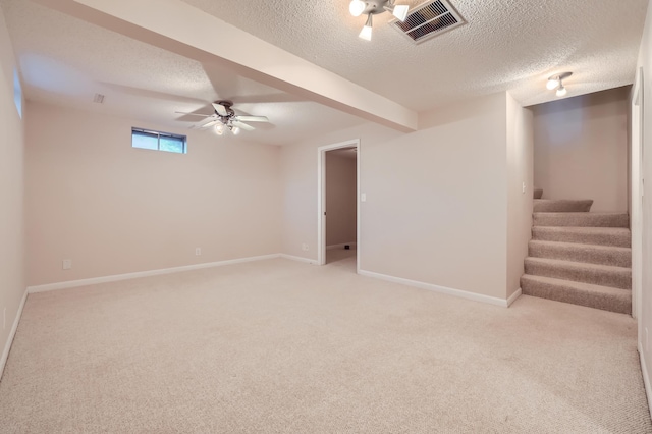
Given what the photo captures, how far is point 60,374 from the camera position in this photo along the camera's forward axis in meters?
1.91

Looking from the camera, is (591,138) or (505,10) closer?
(505,10)

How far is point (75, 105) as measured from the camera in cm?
372

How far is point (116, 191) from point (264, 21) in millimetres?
3607

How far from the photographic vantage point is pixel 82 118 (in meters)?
3.97

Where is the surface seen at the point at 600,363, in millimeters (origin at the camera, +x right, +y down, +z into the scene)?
(1925, 1025, 2059)

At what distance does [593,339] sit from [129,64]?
4574 millimetres

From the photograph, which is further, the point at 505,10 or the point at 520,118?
the point at 520,118

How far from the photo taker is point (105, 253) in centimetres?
418

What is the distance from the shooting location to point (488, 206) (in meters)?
3.31

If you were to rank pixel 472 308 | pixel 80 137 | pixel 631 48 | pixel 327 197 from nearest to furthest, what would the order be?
pixel 631 48 → pixel 472 308 → pixel 80 137 → pixel 327 197

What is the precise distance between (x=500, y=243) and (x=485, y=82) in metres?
1.71

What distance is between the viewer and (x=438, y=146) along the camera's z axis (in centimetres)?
371

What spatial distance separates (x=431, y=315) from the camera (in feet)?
9.73

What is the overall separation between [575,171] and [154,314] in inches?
237

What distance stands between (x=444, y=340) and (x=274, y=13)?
272 centimetres

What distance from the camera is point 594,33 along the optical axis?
2.09m

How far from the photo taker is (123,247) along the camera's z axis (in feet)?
14.2

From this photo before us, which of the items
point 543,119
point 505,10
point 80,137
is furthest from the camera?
point 543,119

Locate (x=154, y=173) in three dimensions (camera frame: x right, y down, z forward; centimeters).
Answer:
(-270, -68, 462)

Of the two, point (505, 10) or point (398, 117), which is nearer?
point (505, 10)

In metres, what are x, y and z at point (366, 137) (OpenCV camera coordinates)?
(0.62, -1.23, 4.52)

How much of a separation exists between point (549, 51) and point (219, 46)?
2.54 m
